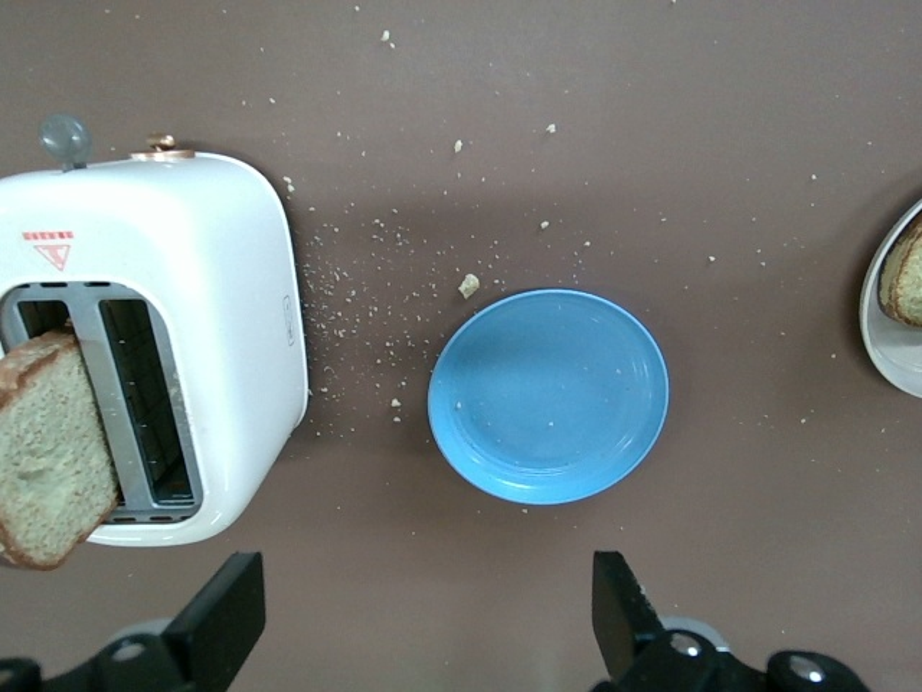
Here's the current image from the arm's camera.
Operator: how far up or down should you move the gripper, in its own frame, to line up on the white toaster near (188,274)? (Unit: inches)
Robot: 3.6 in up.
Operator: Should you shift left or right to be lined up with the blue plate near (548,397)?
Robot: Right.
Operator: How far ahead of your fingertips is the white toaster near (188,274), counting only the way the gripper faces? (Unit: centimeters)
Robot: 12.7 cm.
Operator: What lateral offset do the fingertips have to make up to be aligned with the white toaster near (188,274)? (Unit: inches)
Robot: 5.2 in to the left.
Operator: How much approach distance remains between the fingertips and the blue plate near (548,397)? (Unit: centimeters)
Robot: 31.2 cm.
